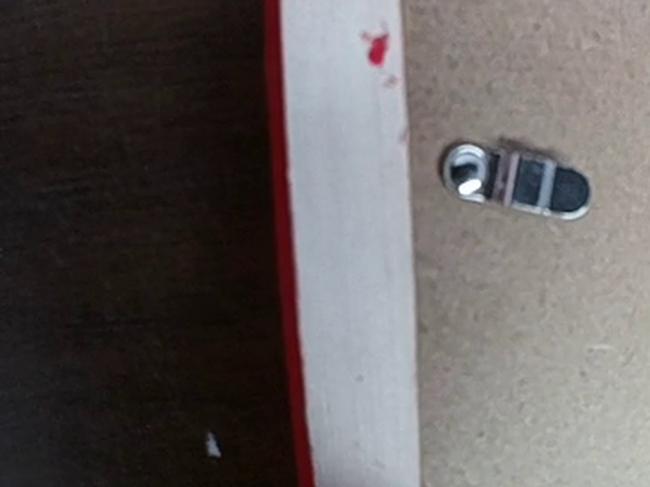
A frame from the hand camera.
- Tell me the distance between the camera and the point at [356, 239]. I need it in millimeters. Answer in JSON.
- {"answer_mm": 80}
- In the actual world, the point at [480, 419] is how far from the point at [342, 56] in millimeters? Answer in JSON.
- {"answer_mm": 65}
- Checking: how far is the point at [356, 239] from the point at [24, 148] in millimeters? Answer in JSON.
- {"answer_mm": 53}
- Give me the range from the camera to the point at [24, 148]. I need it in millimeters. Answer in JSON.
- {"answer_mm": 85}
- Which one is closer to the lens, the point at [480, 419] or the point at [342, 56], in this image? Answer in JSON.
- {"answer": "point at [342, 56]"}
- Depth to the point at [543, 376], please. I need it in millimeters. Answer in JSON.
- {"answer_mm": 101}
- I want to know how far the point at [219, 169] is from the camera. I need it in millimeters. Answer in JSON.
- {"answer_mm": 91}
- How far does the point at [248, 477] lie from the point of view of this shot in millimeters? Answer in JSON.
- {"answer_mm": 97}
